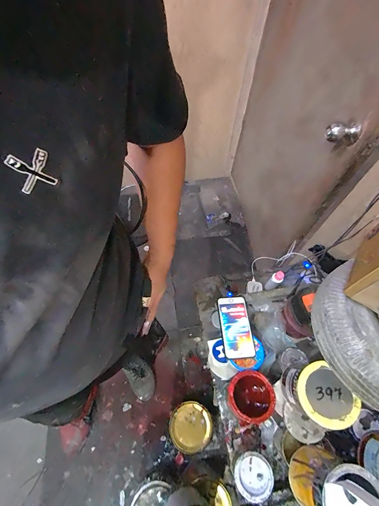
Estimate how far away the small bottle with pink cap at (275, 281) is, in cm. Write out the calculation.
Edge pixels: (283, 272), (265, 290)
Real size across the view ≈ 8.1 cm
Size in the image = sqrt((283 - 265)^2 + (290 - 272)^2) = 25 px
Focal length ≈ 240 px
Distance from the camera = focal length * real size / size in the image = 240 * 8.1 / 25 = 77.8 cm
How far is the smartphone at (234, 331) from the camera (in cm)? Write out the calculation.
Edge pixels: (231, 297), (241, 358)
Real size across the view ≈ 16.4 cm
Size in the image = sqrt((241 - 231)^2 + (358 - 297)^2) = 62 px
Distance from the camera = focal length * real size / size in the image = 240 * 16.4 / 62 = 63.5 cm
